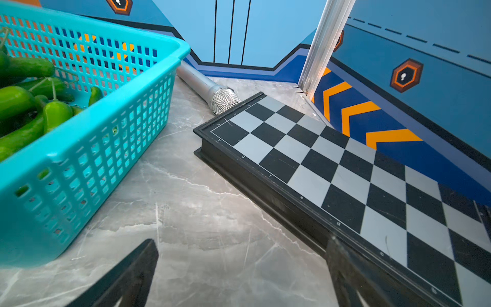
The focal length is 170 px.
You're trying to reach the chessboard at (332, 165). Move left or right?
right

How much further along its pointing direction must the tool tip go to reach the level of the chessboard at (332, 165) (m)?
0.115

